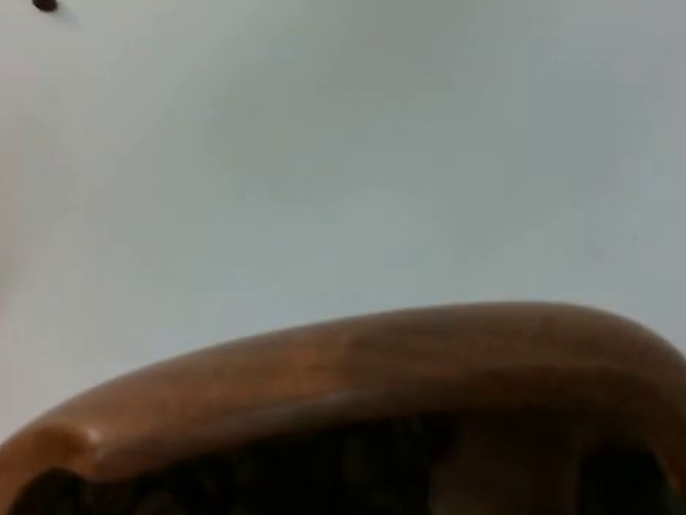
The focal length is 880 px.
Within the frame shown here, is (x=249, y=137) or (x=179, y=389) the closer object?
(x=179, y=389)

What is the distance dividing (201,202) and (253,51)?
0.219 ft

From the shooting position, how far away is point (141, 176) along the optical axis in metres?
0.369

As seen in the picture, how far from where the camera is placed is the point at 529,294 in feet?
1.244

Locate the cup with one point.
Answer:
[368, 368]

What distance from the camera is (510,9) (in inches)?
14.91

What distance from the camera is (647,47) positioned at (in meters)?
0.382

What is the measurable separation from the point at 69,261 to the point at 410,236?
0.468 ft

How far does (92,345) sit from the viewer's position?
367 millimetres

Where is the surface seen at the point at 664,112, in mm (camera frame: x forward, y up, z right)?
(383, 62, 137)

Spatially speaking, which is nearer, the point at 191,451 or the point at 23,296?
the point at 191,451

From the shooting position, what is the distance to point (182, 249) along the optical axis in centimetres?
37.0

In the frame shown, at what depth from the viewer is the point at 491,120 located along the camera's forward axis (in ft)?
1.240

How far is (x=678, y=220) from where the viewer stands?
0.383 m

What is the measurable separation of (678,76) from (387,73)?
0.124 meters

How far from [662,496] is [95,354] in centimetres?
30.1

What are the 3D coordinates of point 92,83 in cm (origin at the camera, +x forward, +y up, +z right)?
(36.7, 7.2, -10.3)
